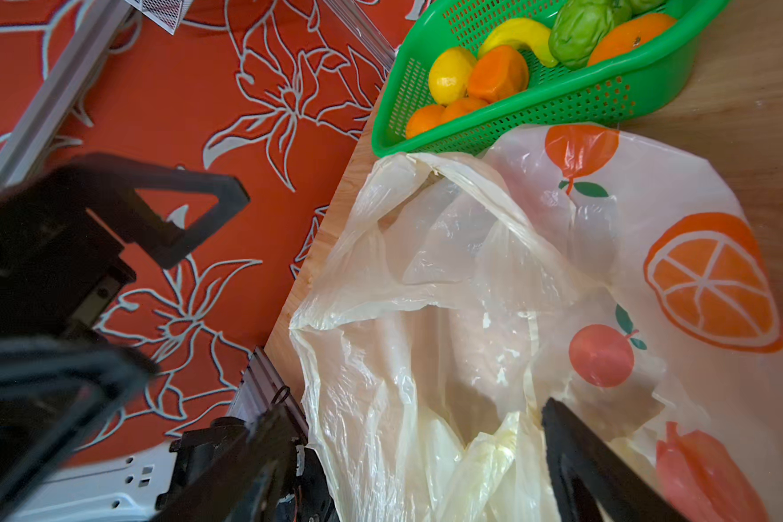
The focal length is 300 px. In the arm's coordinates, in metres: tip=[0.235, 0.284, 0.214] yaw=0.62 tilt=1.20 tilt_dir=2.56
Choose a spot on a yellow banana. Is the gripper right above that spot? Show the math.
Yellow banana: at (523, 34)
Spot straight below the gripper: (598, 438)
Offset right in the image ~ 0.057 m (as if seen from straight overhead; perspective puts the point's pixel left of the landing spot)
Offset up in the image ~ 0.417 m
Image right, in the arm's axes = (cos(yaw), sin(yaw)) = (cos(0.62), sin(0.62)) = (0.814, 0.581)
Image up, in the arm's axes = (-sin(yaw), cos(yaw)) = (-0.581, 0.814)
Move = offset right * image right + offset up * image up = 0.057 * (0.814, 0.581) + 0.417 * (-0.581, 0.814) = (-0.196, 0.373) m
New position = tip + move = (0.235, 0.284) + (-0.196, 0.373) = (0.039, 0.657) m
Distance to move = sqrt((-0.196)**2 + 0.373**2) = 0.421 m
Lined up (within 0.02 m)? 0.421 >= 0.02, so no
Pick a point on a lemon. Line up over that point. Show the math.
Lemon: at (455, 63)
Spot straight below the gripper: (598, 438)
Offset right in the image ~ -0.028 m
Offset up in the image ~ 0.412 m
Image right, in the arm's axes = (cos(yaw), sin(yaw)) = (cos(0.62), sin(0.62)) = (0.814, 0.581)
Image up, in the arm's axes = (-sin(yaw), cos(yaw)) = (-0.581, 0.814)
Move = offset right * image right + offset up * image up = -0.028 * (0.814, 0.581) + 0.412 * (-0.581, 0.814) = (-0.262, 0.319) m
New position = tip + move = (0.235, 0.284) + (-0.262, 0.319) = (-0.027, 0.603) m
Distance to move = sqrt((-0.262)**2 + 0.319**2) = 0.413 m
Lined up before the move (within 0.02 m)? 0.413 >= 0.02, so no
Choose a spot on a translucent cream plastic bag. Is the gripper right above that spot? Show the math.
Translucent cream plastic bag: at (561, 271)
Spot straight below the gripper: (598, 438)
Offset right in the image ~ 0.033 m (as if seen from straight overhead; perspective puts the point's pixel left of the landing spot)
Offset up in the image ~ 0.075 m
Image right, in the arm's axes = (cos(yaw), sin(yaw)) = (cos(0.62), sin(0.62)) = (0.814, 0.581)
Image up, in the arm's axes = (-sin(yaw), cos(yaw)) = (-0.581, 0.814)
Move = offset right * image right + offset up * image up = 0.033 * (0.814, 0.581) + 0.075 * (-0.581, 0.814) = (-0.017, 0.080) m
New position = tip + move = (0.235, 0.284) + (-0.017, 0.080) = (0.218, 0.364) m
Distance to move = sqrt((-0.017)**2 + 0.080**2) = 0.082 m
Lined up (within 0.02 m)? 0.082 >= 0.02, so no
